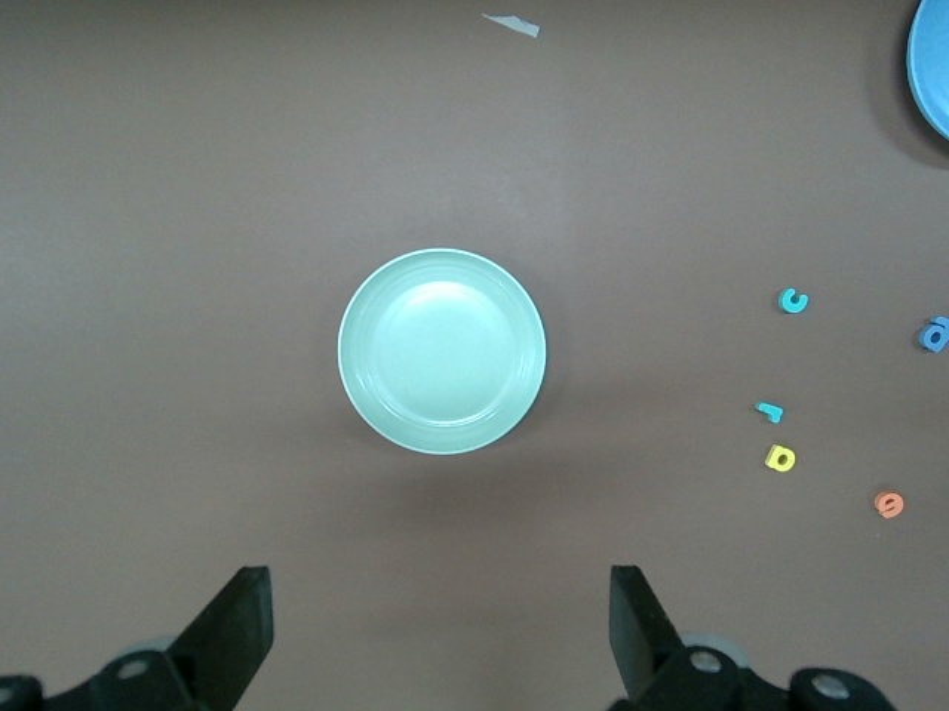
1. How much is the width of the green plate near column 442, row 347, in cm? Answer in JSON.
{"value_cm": 19.7}
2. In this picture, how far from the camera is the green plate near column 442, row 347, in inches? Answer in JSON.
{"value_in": 22.2}
